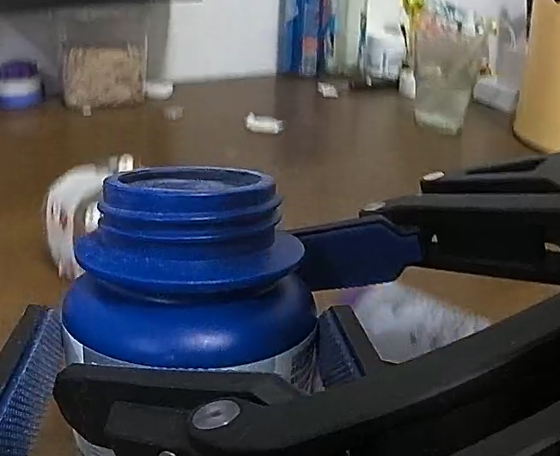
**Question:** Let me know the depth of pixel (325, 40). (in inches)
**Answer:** about 29.5 in

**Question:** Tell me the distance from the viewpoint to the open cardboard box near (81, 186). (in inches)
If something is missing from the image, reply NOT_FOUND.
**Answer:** NOT_FOUND

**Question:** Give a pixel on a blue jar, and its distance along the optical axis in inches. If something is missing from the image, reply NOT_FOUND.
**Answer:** (187, 311), 4.1 in

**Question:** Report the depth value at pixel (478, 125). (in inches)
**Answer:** about 24.5 in

